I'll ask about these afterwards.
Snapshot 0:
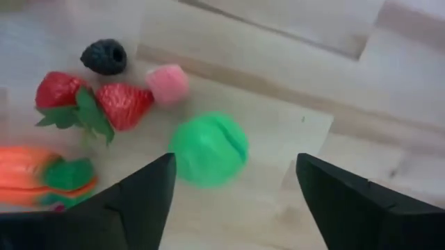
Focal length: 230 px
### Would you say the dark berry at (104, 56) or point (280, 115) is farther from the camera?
Point (280, 115)

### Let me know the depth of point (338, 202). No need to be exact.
3 in

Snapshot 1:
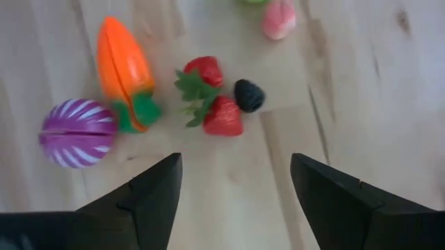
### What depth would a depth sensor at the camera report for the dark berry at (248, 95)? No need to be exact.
7 in

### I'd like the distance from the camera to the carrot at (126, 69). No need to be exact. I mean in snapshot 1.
7 in

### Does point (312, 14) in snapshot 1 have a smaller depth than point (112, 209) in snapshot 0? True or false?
False

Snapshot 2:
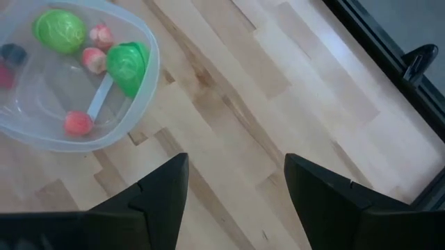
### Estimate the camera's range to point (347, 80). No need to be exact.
13 in

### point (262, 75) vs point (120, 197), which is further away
Point (262, 75)

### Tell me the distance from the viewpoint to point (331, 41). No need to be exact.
14 in

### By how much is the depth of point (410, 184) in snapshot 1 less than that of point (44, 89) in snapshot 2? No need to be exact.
4 in

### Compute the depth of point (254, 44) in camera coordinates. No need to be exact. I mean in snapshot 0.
7 in

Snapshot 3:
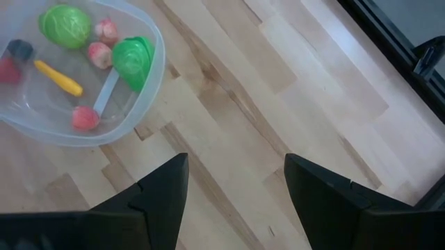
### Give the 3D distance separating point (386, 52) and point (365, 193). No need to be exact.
15 in

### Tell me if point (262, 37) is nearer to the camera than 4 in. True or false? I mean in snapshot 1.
False

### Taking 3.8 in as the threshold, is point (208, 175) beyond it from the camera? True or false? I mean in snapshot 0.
True

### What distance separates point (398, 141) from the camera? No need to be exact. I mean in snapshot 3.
13 in

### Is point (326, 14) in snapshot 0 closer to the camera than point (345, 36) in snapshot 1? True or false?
True

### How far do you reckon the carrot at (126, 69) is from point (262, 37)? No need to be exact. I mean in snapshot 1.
5 in

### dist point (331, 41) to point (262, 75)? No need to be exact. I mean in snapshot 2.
5 in

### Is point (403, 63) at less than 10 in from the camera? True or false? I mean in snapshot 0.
True

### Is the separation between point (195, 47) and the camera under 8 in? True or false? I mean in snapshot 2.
False

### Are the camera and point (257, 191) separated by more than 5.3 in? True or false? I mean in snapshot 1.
True

